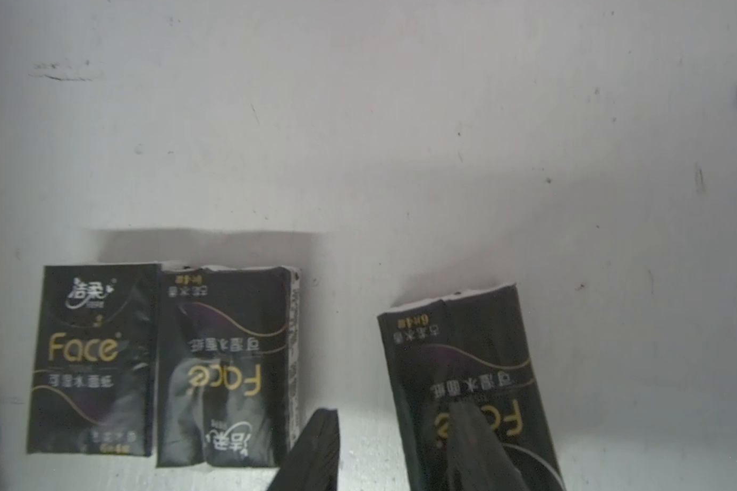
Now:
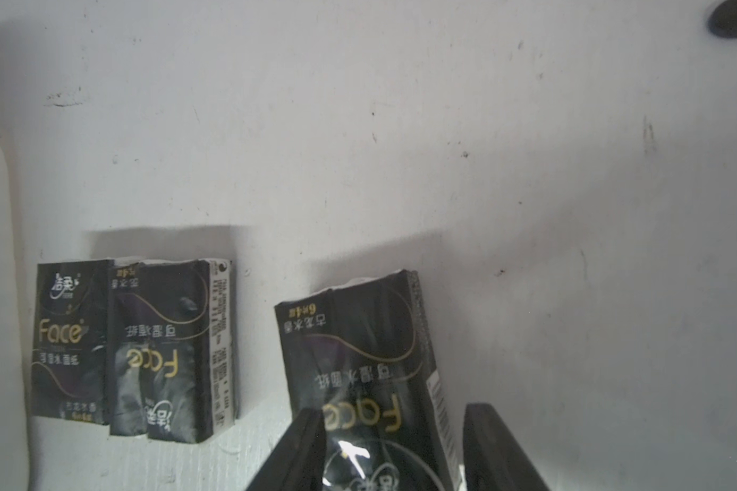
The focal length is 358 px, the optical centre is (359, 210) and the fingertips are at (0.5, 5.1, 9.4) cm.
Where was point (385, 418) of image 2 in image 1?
[505, 423]
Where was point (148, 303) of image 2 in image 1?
[223, 313]
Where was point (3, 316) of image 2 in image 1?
out of view
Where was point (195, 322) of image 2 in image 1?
[280, 334]
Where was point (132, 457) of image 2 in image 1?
out of view
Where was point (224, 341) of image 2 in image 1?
[295, 355]
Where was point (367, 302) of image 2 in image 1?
[484, 313]
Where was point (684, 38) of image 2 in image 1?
[723, 106]
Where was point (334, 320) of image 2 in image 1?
[449, 331]
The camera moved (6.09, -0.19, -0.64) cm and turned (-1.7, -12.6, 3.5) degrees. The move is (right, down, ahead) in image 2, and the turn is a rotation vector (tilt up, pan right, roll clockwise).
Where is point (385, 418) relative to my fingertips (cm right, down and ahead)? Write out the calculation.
In image 1: (505, 423)
Lens distortion: small
Corrected for the turn = (505, 423) rotated by (1.7, 12.6, -3.5) degrees = (619, 423)
Disparity in x = 619 - 385 = 234 px
Pixels from centre = 619 - 359 = 260 px
Depth = (focal length × move right - pixels from centre × move ahead) / disparity = (358 × 6.09 - 260 × (-0.64)) / 234 = (2180.22 - (-166.4)) / 234 = 2346.62 / 234 = 10.0 cm
Right of the camera ≈ 0.7 cm
Down from the camera ≈ 5.4 cm
From the fingertips = (right, down, depth) - fingertips = (0.7, 5.4, 10.0) - (0.5, 5.1, 9.4) = (0.2, 0.3, 0.6) cm
If I closed now, would that point be between the fingertips? yes
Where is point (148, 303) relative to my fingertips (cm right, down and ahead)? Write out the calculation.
In image 1: (223, 313)
Lens distortion: small
Corrected for the turn = (223, 313) rotated by (1.7, 12.6, -3.5) degrees = (314, 302)
Disparity in x = 314 - 148 = 166 px
Pixels from centre = 314 - 359 = -45 px
Depth = (focal length × move right - pixels from centre × move ahead) / disparity = (358 × 6.09 - (-45) × (-0.64)) / 166 = (2180.22 - 28.8) / 166 = 2151.42 / 166 = 13.0 cm
Right of the camera ≈ -7.7 cm
Down from the camera ≈ 3.1 cm
From the fingertips = (right, down, depth) - fingertips = (-7.7, 3.1, 13.0) - (0.5, 5.1, 9.4) = (-8.2, -2.0, 3.6) cm
If I closed now, would that point be between the fingertips? no
